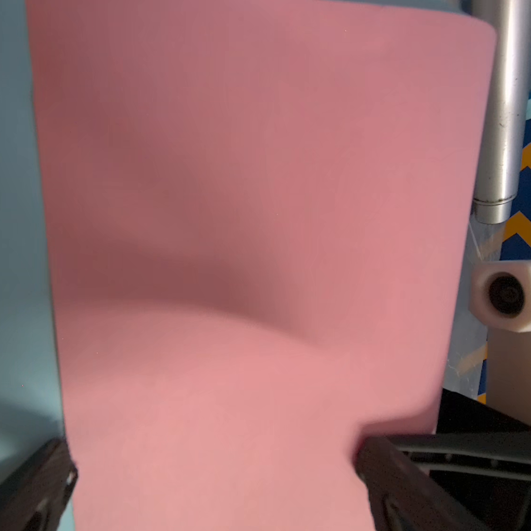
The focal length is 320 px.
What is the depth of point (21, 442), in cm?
9.0
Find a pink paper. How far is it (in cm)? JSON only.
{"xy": [262, 133], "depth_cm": 9.1}
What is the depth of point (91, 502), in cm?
10.5
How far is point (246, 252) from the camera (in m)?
0.100
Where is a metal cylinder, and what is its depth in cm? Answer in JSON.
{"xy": [510, 58], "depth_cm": 22.0}
